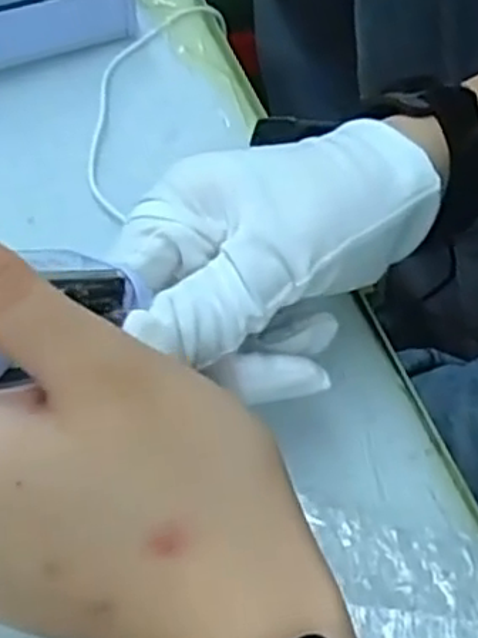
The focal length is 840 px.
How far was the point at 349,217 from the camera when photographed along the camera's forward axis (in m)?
0.242

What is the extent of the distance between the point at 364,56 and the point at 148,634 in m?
0.570

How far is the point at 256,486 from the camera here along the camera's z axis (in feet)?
0.574

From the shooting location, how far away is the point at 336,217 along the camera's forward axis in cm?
24.0

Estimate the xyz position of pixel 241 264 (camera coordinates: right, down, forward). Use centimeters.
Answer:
(0.1, -1.6, 23.1)

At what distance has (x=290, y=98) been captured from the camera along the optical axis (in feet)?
2.994

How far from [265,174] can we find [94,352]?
94mm

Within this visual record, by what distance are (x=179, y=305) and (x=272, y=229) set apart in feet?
0.109

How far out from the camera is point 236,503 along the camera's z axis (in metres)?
0.172

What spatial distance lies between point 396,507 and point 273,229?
0.093 metres

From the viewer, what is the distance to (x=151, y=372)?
0.570 ft

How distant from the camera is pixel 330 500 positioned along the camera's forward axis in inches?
10.15

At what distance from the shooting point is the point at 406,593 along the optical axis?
233 millimetres

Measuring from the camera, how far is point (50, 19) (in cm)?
37.8

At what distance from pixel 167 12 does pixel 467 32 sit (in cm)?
27.9

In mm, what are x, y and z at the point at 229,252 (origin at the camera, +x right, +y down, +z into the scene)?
(-3, -19, 234)

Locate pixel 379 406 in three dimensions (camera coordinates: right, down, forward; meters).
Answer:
(0.047, 0.028, 0.287)
